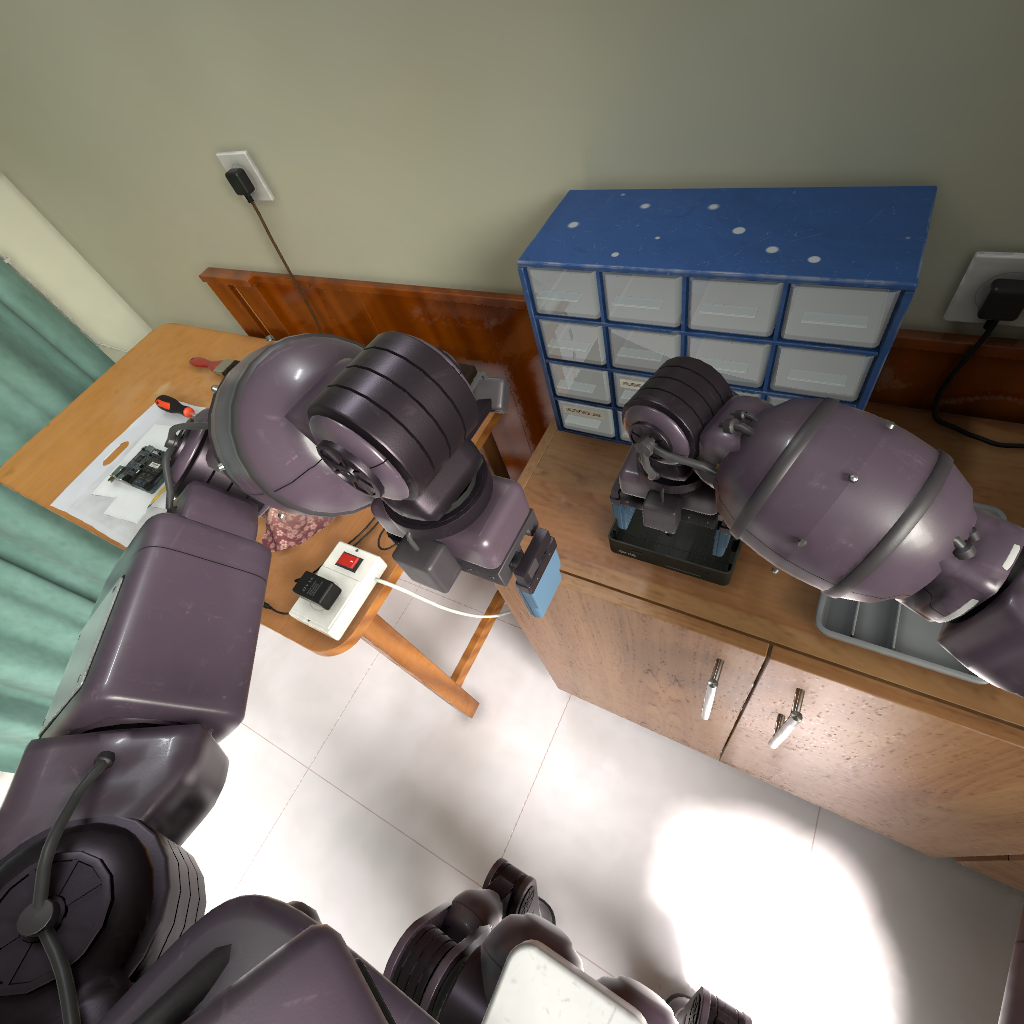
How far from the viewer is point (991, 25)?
0.430m

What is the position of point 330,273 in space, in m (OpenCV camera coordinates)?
(-0.379, -0.499, 1.086)

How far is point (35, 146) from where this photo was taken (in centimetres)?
119.9

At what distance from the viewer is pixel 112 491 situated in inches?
44.89

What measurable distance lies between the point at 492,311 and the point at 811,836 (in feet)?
4.178

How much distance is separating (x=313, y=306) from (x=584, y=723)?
1220mm

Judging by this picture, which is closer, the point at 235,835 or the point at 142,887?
the point at 142,887

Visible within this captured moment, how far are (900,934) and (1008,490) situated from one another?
0.935m

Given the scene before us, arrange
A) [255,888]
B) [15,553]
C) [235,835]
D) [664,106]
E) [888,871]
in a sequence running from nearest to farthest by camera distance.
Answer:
[664,106] → [888,871] → [255,888] → [235,835] → [15,553]

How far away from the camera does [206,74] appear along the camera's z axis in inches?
32.40

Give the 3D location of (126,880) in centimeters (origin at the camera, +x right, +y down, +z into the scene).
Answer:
(-21.5, 20.6, 29.0)

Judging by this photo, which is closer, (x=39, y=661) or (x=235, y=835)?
(x=235, y=835)

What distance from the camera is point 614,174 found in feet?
2.177

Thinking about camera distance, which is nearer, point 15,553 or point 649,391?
point 649,391

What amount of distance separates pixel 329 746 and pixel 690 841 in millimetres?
978

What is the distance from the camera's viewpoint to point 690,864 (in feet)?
3.744

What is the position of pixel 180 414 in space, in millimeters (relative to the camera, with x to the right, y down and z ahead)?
(-798, -235, 1250)

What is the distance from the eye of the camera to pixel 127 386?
138.9cm

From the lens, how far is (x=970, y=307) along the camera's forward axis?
59.5 centimetres

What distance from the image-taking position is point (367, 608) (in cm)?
81.7

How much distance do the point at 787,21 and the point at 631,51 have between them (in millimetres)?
151

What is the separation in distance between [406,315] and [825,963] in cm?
152.2

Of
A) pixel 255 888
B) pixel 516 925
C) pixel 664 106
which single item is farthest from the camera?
pixel 255 888
